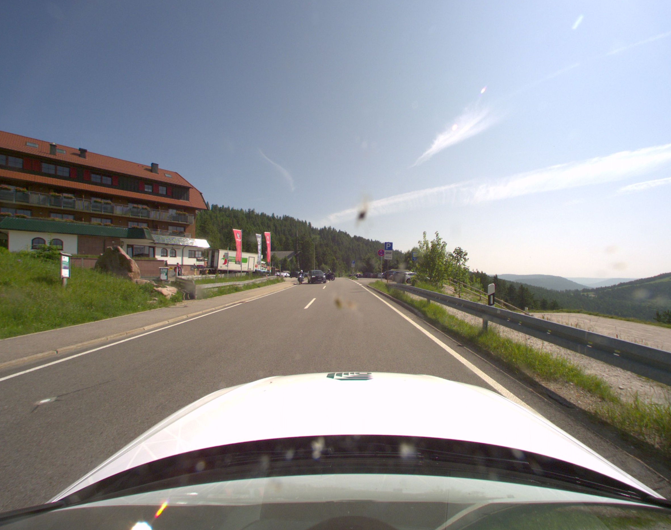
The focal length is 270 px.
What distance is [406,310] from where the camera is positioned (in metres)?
9.91

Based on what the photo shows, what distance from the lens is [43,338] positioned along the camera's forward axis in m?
6.45

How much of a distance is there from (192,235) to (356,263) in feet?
92.0

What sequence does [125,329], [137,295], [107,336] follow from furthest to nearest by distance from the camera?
1. [137,295]
2. [125,329]
3. [107,336]

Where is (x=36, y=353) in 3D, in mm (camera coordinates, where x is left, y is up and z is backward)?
(5598, -1647, -5362)

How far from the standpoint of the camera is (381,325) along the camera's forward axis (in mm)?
7363

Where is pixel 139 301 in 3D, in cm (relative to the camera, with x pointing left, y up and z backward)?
(768, -144, -1110)

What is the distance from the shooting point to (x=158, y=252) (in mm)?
40843

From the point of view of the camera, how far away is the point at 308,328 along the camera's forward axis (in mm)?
7187

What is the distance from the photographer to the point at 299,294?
59.0 ft

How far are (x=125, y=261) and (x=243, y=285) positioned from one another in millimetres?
7382

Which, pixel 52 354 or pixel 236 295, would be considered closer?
pixel 52 354

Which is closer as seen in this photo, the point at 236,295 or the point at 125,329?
the point at 125,329

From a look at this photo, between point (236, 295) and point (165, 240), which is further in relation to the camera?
point (165, 240)

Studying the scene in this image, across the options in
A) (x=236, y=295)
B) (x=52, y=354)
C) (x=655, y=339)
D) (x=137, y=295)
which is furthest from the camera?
(x=655, y=339)

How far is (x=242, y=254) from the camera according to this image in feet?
128

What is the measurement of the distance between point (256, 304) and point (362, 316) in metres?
6.04

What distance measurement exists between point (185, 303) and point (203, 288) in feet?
7.53

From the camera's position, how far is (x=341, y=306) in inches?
455

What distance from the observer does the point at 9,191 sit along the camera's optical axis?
31.7 metres

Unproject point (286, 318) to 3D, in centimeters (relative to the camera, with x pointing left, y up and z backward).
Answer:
(155, -169, -888)

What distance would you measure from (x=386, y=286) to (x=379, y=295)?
2.69 m

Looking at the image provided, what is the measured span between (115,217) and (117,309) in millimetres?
38376
